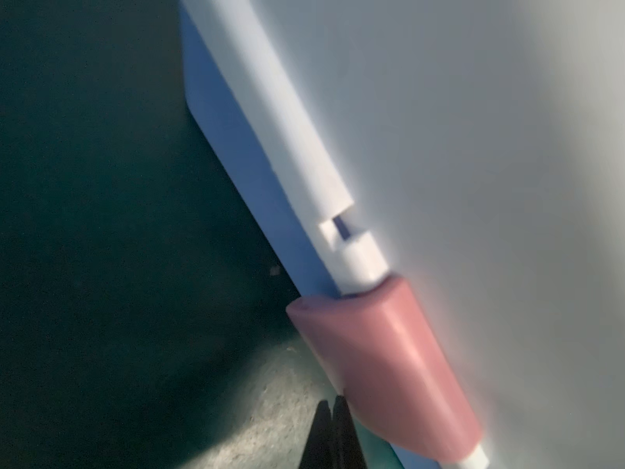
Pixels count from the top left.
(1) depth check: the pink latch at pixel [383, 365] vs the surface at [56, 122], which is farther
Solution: the surface at [56, 122]
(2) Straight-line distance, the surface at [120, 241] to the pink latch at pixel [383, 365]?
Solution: approx. 10.8 centimeters
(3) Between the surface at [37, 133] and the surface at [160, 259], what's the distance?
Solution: approx. 5.8 centimeters
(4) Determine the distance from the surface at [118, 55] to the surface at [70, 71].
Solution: approx. 1.8 centimeters
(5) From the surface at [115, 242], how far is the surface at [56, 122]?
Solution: approx. 4.5 centimeters
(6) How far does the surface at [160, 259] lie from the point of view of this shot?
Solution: approx. 11.4 centimeters
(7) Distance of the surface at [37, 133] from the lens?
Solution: approx. 10.5 centimeters
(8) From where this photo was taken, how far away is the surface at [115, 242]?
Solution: approx. 10.8 centimeters
